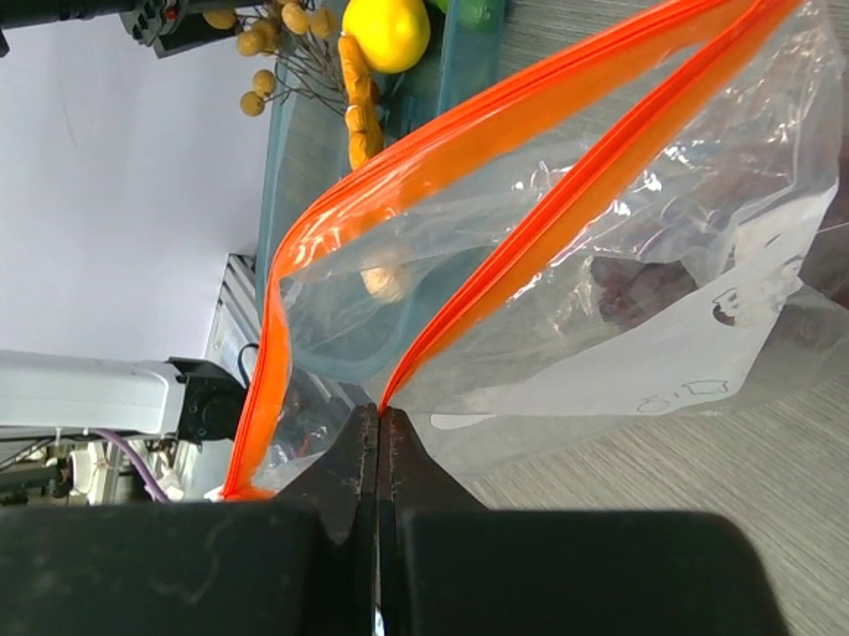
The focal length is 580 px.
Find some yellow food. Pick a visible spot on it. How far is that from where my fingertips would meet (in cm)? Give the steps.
Where the fingertips would meet: at (381, 420), depth: about 14.9 cm
Yellow food: at (387, 28), depth: about 43.1 cm
Forward = object depth - fingertip depth = 43.1 - 14.9 = 28.2 cm
Right of the fingertips: about -0.1 cm
Down from the fingertips: about -26.2 cm
Straight-line distance = sqrt(forward^2 + right^2 + down^2) = sqrt(28.2^2 + (-0.1)^2 + (-26.2)^2) = 38.5 cm
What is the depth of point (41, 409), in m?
0.452
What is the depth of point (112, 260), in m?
0.740
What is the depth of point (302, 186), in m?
0.562
